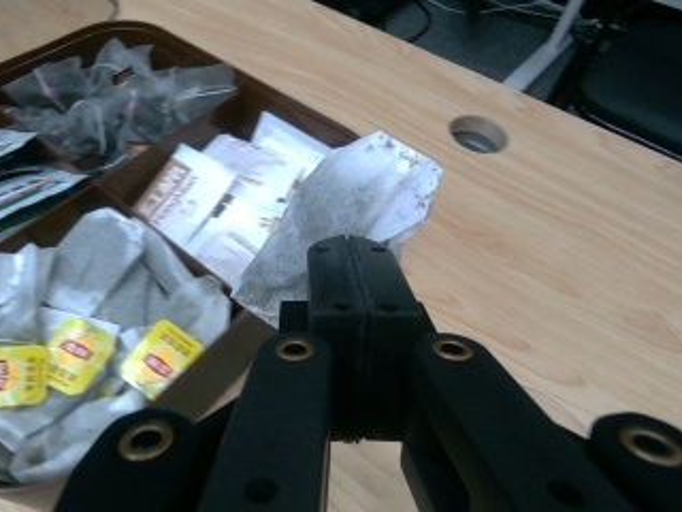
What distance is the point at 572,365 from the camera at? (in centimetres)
I'd estimate 28.3 centimetres.
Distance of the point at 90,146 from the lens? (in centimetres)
I'd estimate 27.5 centimetres.
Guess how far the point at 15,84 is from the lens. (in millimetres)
It's 291 millimetres away.
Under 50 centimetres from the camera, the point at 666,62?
No.
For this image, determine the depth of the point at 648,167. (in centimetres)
It's about 40.4 centimetres away.
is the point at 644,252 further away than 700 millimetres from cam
No.
